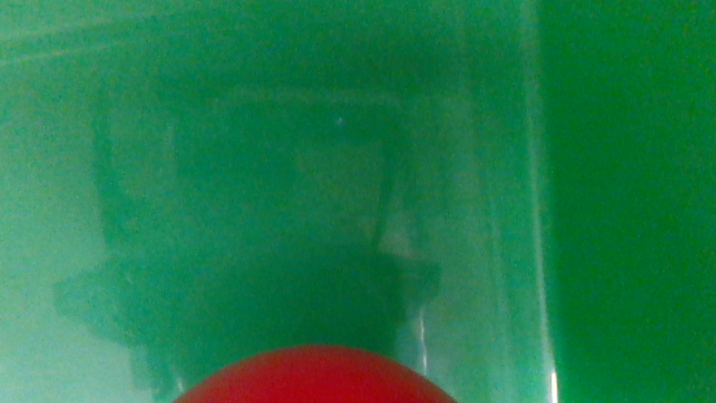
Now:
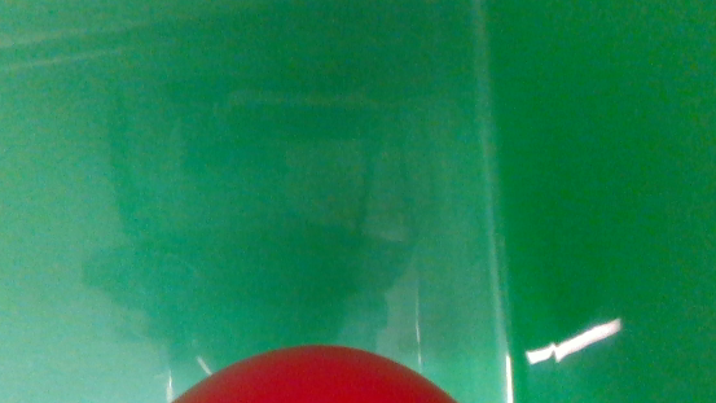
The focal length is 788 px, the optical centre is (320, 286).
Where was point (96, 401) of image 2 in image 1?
out of view
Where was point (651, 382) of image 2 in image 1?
out of view
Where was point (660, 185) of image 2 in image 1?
out of view
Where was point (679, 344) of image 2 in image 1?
out of view
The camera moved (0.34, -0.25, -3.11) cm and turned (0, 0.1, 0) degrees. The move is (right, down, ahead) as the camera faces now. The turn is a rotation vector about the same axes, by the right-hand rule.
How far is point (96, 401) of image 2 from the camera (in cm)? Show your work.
Match in image 1: out of view, so can't triangulate
Estimated depth: about 22.2 cm
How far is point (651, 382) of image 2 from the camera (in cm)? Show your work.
Match in image 1: out of view, so can't triangulate
Estimated depth: about 17.1 cm
